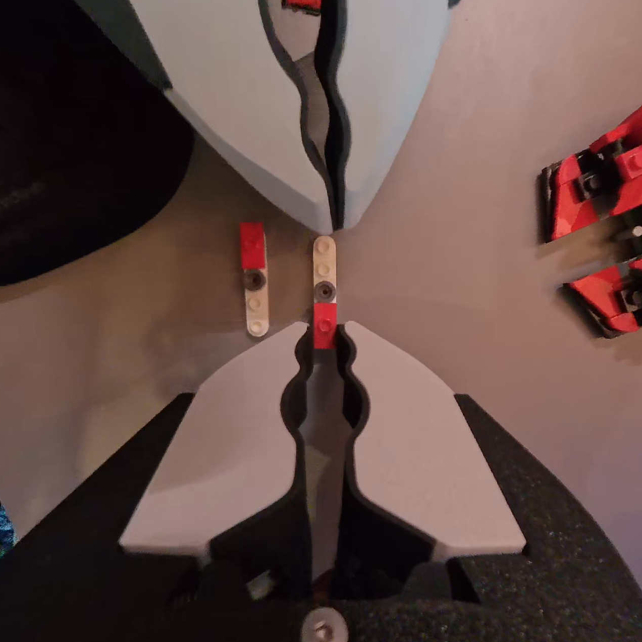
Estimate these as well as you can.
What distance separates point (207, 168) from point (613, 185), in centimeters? 13.6
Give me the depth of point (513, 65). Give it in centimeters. 14.5
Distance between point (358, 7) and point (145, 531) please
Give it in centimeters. 10.1
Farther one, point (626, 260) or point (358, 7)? point (626, 260)
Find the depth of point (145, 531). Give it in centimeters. 6.4
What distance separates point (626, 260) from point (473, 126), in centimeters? 7.2
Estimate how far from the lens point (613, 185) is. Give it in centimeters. 13.2
